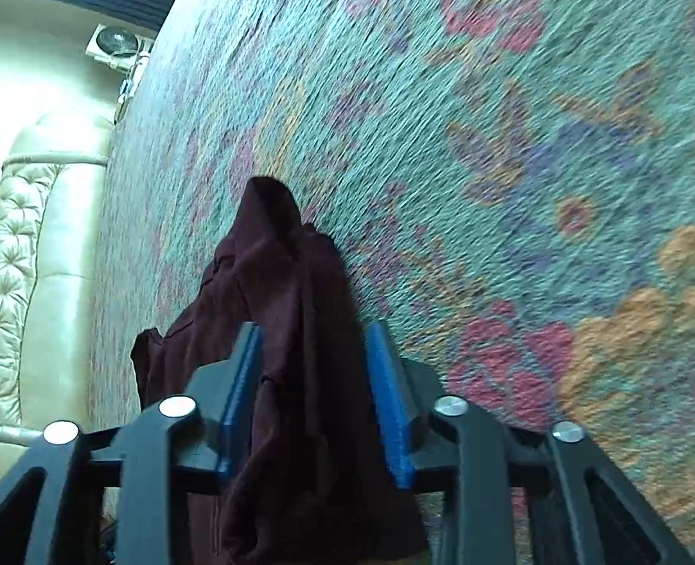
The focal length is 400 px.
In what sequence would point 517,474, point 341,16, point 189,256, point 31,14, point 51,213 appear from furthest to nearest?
point 31,14 → point 51,213 → point 189,256 → point 341,16 → point 517,474

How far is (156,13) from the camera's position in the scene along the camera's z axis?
2.16 m

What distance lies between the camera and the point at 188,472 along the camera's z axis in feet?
0.22

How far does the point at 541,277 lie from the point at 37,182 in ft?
6.46

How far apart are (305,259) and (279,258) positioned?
0.045ft

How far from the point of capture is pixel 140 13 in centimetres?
211.4

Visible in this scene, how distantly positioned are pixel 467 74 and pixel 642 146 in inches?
3.26

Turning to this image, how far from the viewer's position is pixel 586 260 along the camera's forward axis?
4.18 inches

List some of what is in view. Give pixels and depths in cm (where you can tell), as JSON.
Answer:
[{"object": "pants", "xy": [290, 330]}, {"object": "cream tufted headboard", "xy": [0, 279], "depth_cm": 113.0}]

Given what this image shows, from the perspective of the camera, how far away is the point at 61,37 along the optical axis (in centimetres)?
198.7

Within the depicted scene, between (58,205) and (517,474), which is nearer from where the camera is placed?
(517,474)

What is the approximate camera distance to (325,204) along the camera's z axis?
222 millimetres

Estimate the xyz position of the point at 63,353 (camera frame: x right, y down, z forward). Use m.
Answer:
(-0.993, 0.289, 1.135)

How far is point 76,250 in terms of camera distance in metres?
1.32

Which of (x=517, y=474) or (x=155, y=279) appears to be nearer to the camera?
(x=517, y=474)

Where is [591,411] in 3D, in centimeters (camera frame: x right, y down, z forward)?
(7.3, 4.1, 9.9)

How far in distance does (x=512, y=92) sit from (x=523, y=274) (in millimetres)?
68

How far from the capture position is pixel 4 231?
3.980ft
